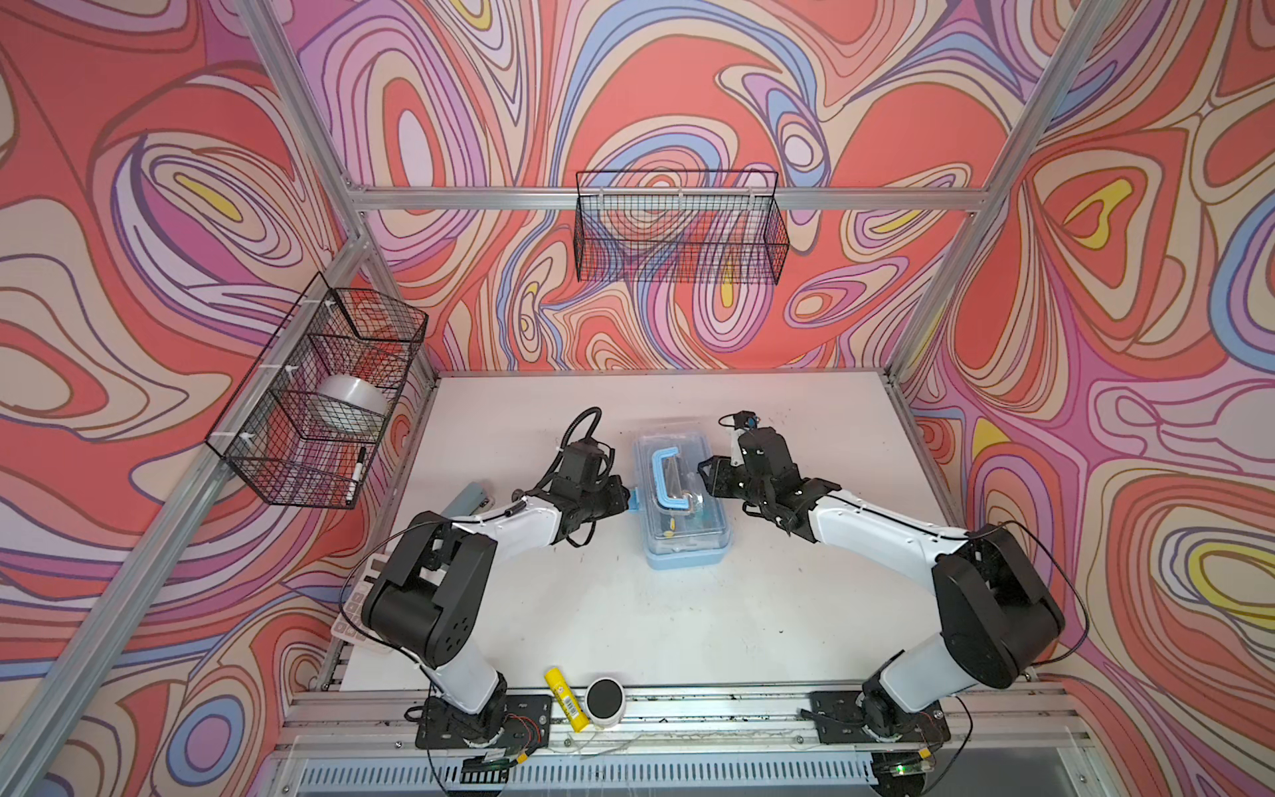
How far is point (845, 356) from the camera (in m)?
1.270
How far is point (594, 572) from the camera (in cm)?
92.0
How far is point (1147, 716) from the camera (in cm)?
64.9
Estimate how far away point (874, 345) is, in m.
1.237
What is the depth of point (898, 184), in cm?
93.0
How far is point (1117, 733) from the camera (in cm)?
69.0
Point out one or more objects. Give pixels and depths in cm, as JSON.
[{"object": "yellow glue stick", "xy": [554, 676], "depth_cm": 77.2}, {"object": "black white tape roll", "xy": [605, 701], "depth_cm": 72.1}, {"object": "grey duct tape roll", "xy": [359, 391], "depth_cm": 75.1}]
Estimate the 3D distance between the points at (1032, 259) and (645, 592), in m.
0.891
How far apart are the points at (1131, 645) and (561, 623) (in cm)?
83.5
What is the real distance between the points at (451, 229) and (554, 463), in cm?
56.2
